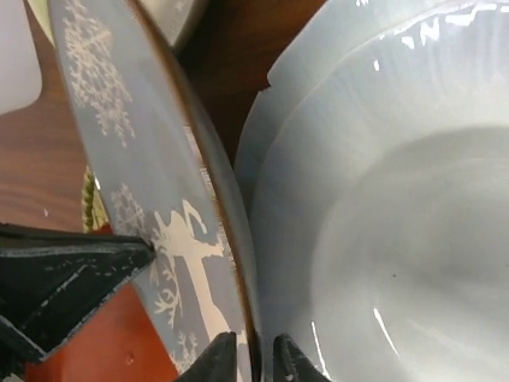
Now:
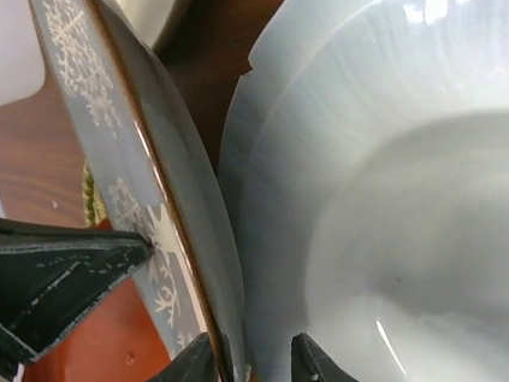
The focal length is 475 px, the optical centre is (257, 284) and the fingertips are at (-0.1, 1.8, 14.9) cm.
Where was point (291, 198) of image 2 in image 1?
[297, 203]
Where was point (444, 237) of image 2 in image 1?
[436, 238]
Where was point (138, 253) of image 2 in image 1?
[142, 257]
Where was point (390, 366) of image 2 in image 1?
[388, 356]
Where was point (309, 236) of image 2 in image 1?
[314, 238]
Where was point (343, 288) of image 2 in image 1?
[345, 285]
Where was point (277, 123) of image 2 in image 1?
[288, 136]
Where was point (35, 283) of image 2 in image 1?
[44, 285]
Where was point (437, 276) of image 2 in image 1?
[430, 272]
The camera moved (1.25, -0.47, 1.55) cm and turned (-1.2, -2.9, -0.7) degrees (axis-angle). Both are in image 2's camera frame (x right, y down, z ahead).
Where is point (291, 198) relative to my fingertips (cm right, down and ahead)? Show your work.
Same point in image 1: (297, 203)
Lens distortion: small
Without the rotation = (297, 203) rotated by (1.2, 2.9, 0.7) degrees = (323, 193)
Parallax in x = 323 - 291 = 32 px
Pixels from centre = 323 - 257 = 66 px
Depth = (focal length · move right - pixels from centre · move ahead) / parallax = (475 · 1.25 - 66 · 1.55) / 32 = (593.75 - 102.3) / 32 = 491.45 / 32 = 15.4 cm
Right of the camera = (x - centre x) · depth / focal length = (291 - 257) · 15.4 / 475 = 1.1 cm
Down from the camera = (y - centre y) · depth / focal length = (198 - 284) · 15.4 / 475 = -2.8 cm
Offset = (right, down, depth) - fingertips = (1.1, -2.8, 15.4) - (-0.1, 1.8, 14.9) = (1.2, -4.6, 0.5) cm
Between the fingers? no
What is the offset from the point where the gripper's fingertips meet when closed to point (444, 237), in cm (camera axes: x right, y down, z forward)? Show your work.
Same point in image 1: (436, 238)
Lens distortion: small
Without the rotation = (436, 238) rotated by (1.2, 2.9, 0.7) degrees = (465, 229)
Parallax in x = 465 - 444 = 21 px
Pixels from centre = 465 - 257 = 208 px
Depth = (focal length · move right - pixels from centre · move ahead) / parallax = (475 · 1.25 - 208 · 1.55) / 21 = (593.75 - 322.4) / 21 = 271.35 / 21 = 12.9 cm
Right of the camera = (x - centre x) · depth / focal length = (444 - 257) · 12.9 / 475 = 5.1 cm
Down from the camera = (y - centre y) · depth / focal length = (237 - 284) · 12.9 / 475 = -1.3 cm
Offset = (right, down, depth) - fingertips = (5.1, -1.3, 12.9) - (-0.1, 1.8, 14.9) = (5.2, -3.1, -2.0) cm
Between the fingers? no
